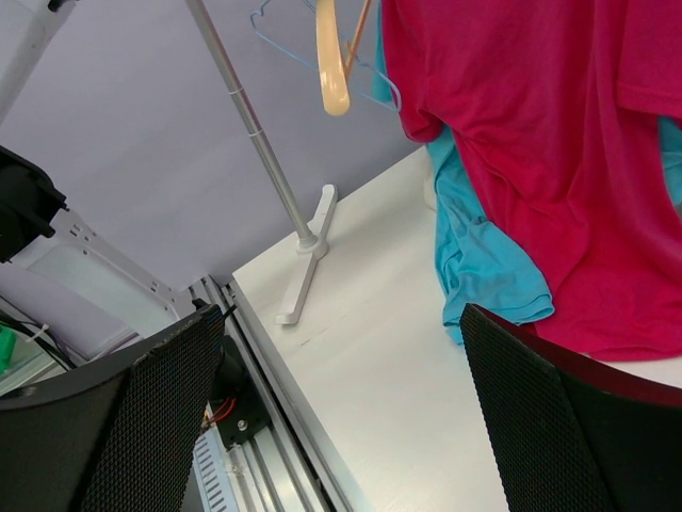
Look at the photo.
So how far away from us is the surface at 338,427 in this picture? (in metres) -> About 0.518 metres from the camera.
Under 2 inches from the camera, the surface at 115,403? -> No.
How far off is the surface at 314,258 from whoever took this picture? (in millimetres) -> I'd say 759 millimetres.
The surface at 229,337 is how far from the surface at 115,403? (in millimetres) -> Close to 637 millimetres.
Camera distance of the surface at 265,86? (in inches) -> 29.6 inches.
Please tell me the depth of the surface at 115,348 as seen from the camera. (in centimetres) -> 81.3 centimetres, roughly.
